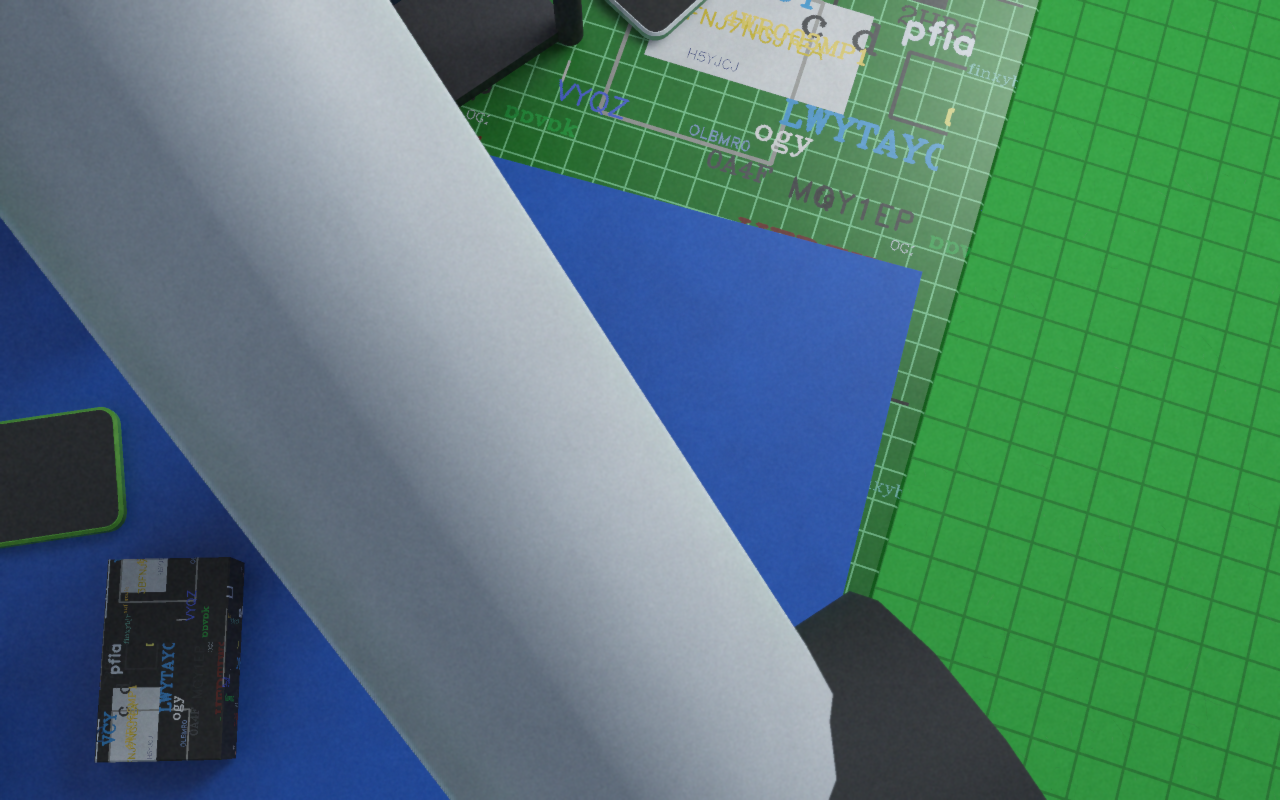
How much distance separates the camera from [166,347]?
223 millimetres

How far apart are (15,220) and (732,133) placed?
1.945 ft

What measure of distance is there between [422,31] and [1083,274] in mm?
1024

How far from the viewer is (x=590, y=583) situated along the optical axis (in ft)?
0.778

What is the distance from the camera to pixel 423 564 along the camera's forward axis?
231mm

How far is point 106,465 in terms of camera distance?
725 mm

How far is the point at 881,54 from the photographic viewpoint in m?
0.795

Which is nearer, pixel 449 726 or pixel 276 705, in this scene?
pixel 449 726

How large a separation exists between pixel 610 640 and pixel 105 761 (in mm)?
522

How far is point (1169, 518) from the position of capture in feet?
4.967

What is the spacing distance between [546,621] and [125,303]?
8.8 centimetres

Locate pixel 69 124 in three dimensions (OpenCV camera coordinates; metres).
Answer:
(-0.087, -0.042, 0.208)

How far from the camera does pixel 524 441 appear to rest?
0.231 meters

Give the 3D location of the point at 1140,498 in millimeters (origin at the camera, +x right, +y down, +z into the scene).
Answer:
(560, 110, 1519)

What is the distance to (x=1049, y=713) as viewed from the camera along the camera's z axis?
1.464 meters

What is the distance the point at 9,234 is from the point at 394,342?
0.632 m

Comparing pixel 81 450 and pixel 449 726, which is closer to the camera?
pixel 449 726

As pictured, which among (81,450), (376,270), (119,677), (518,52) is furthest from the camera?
(518,52)

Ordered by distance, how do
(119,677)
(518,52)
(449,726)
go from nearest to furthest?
(449,726) → (119,677) → (518,52)

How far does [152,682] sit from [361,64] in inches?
21.14

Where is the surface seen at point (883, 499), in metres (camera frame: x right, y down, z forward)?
(0.132, 0.054, 0.735)

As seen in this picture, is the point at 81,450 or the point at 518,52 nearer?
the point at 81,450

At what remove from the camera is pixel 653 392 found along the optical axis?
0.746 metres
